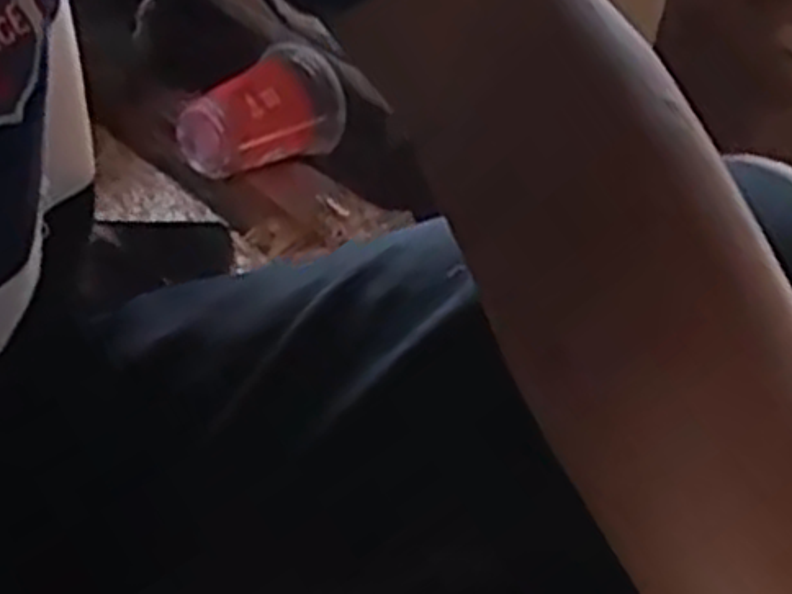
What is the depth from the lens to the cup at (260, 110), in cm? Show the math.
Edge pixels: (176, 129), (344, 90)
Real size parallel to the image plane ≈ 12.8 cm
Apparent size = √((344 − 176)² + (129 − 90)²) = 172 px
Focal length ≈ 1120 px
Depth = focal length × real size / apparent size = 1120 × 12.8 / 172 = 83.3 cm
